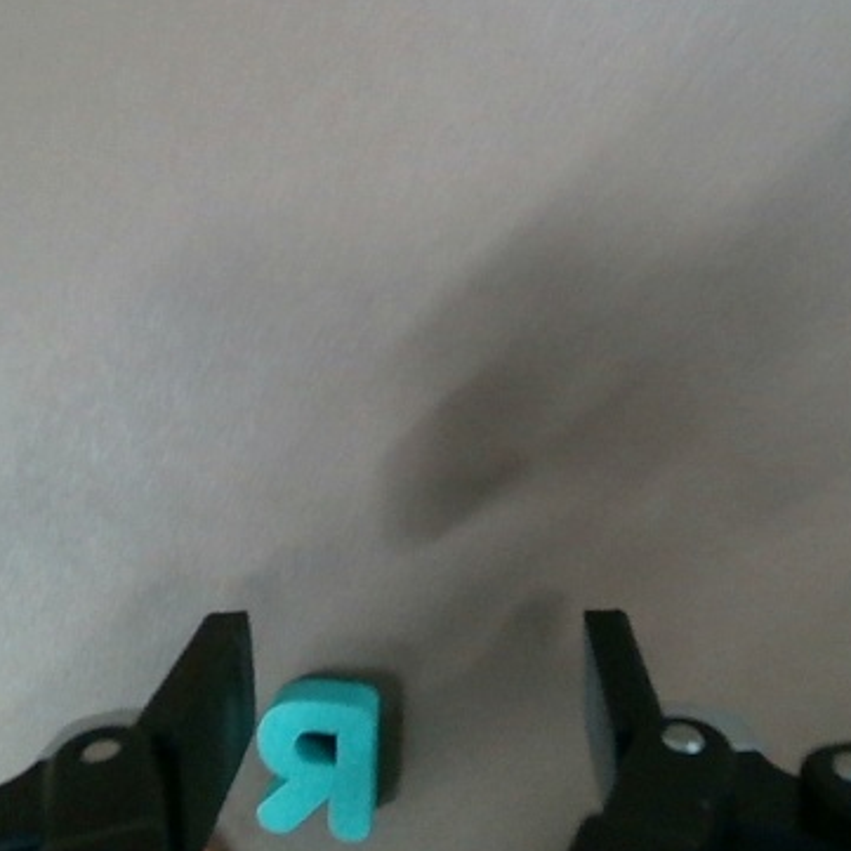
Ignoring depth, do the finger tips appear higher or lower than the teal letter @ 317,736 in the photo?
higher
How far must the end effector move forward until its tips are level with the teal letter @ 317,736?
1.3 in
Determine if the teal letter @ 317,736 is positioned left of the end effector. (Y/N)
Y
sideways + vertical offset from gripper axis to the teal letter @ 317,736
left by 1.0 in and down by 1.5 in
